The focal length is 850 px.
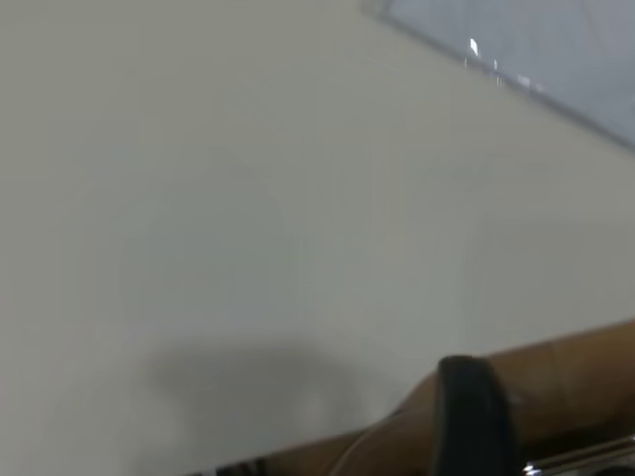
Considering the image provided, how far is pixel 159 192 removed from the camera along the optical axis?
21.40 inches

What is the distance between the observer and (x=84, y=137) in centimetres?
54.5

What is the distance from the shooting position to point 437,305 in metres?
0.543

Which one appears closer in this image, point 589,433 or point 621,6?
point 621,6

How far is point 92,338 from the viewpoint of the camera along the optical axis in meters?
0.533

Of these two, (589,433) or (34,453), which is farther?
(589,433)

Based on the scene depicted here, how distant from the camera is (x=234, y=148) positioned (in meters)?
0.548

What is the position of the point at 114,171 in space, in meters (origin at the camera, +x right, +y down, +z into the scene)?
(-0.129, -0.042, 0.544)

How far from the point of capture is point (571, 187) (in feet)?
1.819

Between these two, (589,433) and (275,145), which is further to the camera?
(589,433)

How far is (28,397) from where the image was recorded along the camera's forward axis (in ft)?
1.734

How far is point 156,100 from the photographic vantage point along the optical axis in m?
0.549

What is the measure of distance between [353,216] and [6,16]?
25.7 cm

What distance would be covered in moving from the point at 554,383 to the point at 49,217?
1012 mm

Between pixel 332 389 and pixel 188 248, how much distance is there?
0.127 metres

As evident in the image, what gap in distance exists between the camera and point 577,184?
0.555 m

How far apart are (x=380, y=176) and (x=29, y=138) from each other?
22.4 cm

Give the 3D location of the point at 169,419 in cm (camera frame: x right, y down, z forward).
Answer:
(-9.1, 11.2, 53.0)

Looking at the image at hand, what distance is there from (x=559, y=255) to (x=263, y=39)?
0.778ft

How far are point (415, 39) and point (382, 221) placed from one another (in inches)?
4.86

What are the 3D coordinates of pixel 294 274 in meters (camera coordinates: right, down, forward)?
(-0.015, 0.024, 0.541)
